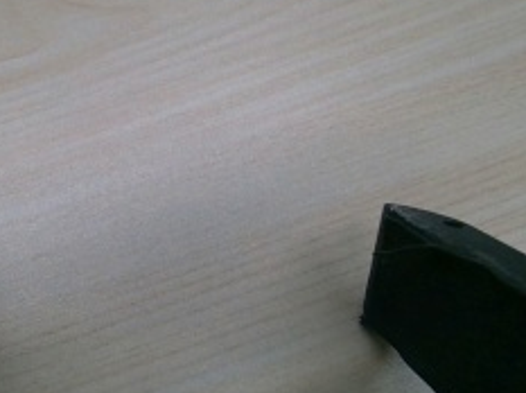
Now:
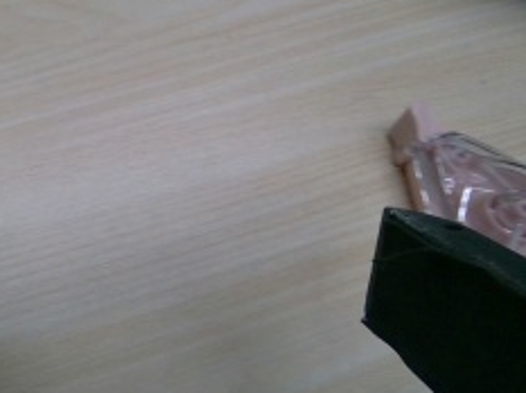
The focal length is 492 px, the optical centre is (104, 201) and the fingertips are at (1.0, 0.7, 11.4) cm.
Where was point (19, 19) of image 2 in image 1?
out of view
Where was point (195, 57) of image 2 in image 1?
[372, 19]
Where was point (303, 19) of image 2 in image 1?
out of view
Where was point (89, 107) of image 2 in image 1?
[257, 87]
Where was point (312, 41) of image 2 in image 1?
out of view
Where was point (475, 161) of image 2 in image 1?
out of view
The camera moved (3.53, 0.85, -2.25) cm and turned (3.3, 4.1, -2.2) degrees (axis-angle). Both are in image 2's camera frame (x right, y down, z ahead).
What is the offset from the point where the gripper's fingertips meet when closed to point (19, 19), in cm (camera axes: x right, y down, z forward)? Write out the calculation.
Match in image 1: out of view, so can't triangulate
Depth ≈ 16.8 cm
Right of the camera = (x - centre x) · depth / focal length = (19 - 104) · 16.8 / 492 = -2.9 cm
Down from the camera = (y - centre y) · depth / focal length = (19 - 201) · 16.8 / 492 = -6.2 cm
Offset = (right, down, depth) - fingertips = (-2.9, -6.2, 16.8) - (1.0, 0.7, 11.4) = (-3.9, -6.9, 5.4) cm
Would the fingertips close on that exact spot? no
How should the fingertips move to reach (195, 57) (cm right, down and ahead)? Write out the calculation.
Match in image 1: (372, 19)
Lens distortion: small
Without the rotation = (372, 19) rotated by (-3.3, -4.1, 2.2) degrees = (329, 65)
Shift in x = 329 - 195 = 134 px
Pixels from centre = 329 - 104 = 225 px
Depth = (focal length · move right - pixels from centre · move ahead) / shift = (492 · 3.53 - 225 · (-2.25)) / 134 = (1736.76 - (-506.25)) / 134 = 2243.01 / 134 = 16.7 cm
Right of the camera = (x - centre x) · depth / focal length = (195 - 104) · 16.7 / 492 = 3.1 cm
Down from the camera = (y - centre y) · depth / focal length = (57 - 201) · 16.7 / 492 = -4.9 cm
Offset = (right, down, depth) - fingertips = (3.1, -4.9, 16.7) - (1.0, 0.7, 11.4) = (2.1, -5.6, 5.3) cm
Would the fingertips close on that exact spot? no
